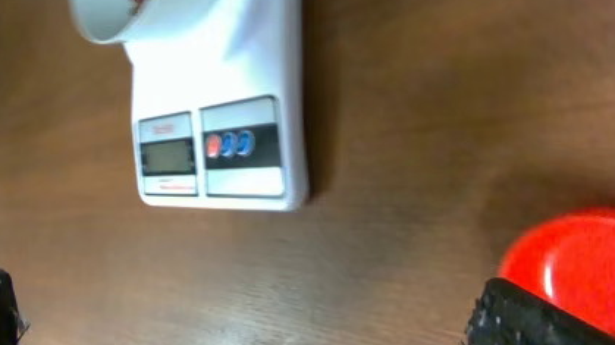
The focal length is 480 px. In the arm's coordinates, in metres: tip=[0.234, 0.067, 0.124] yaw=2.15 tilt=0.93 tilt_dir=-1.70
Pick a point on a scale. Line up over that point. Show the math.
Scale: pixel (207, 30)
Spot straight below the gripper: (498, 241)
Offset right in the picture: about -0.138 m
Offset up in the picture: about 0.109 m
Picture right, in the arm's axes = (cos(yaw), sin(yaw)) = (cos(2.15), sin(2.15)) = (-0.547, 0.837)
Picture up, in the arm's axes = (-sin(yaw), cos(yaw)) = (-0.837, -0.547)
Move = offset right * picture right + offset up * picture up = -0.138 * (-0.547, 0.837) + 0.109 * (-0.837, -0.547) = (-0.016, -0.175) m
Target = tip + move = (0.234, 0.067) + (-0.016, -0.175) = (0.218, -0.108) m
Distance to move = sqrt((-0.016)^2 + (-0.175)^2) = 0.176 m
Lined up already (within 0.02 m)? 0.176 >= 0.02, so no
